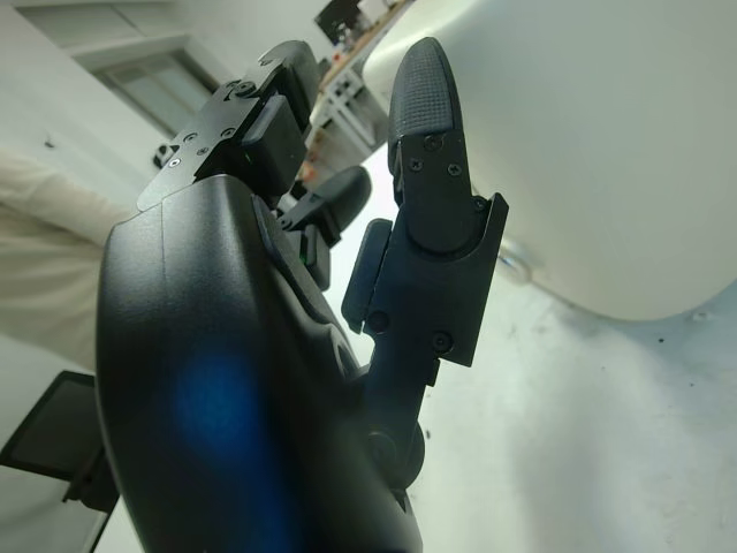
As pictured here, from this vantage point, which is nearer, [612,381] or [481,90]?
[481,90]

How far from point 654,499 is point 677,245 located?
6.0 centimetres

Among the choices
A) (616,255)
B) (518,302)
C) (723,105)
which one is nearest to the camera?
(723,105)

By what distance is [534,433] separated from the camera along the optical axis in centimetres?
10.5

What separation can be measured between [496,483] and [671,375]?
0.057 m

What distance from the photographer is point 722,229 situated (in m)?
0.079

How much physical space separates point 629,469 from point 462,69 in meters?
0.103

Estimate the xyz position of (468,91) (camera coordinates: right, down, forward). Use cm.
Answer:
(2.3, -3.7, 7.1)

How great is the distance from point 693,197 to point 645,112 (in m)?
0.025

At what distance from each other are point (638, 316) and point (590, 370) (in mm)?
21

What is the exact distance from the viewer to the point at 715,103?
0.063 metres

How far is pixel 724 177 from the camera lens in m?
0.071

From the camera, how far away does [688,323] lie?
0.095 metres

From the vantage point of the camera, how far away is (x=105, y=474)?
0.604 meters

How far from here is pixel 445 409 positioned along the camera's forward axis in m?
0.132

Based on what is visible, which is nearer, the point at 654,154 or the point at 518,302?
the point at 654,154

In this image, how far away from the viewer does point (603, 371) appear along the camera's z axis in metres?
0.102

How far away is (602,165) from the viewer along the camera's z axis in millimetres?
73

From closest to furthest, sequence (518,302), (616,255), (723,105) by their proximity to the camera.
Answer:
1. (723,105)
2. (616,255)
3. (518,302)

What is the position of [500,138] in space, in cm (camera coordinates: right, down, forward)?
(3.1, -2.9, 7.6)

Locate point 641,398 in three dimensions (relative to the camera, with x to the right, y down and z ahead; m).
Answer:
(0.077, 0.035, 0.092)

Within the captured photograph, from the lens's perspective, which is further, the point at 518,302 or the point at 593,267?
the point at 518,302

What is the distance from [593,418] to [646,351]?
0.081 ft
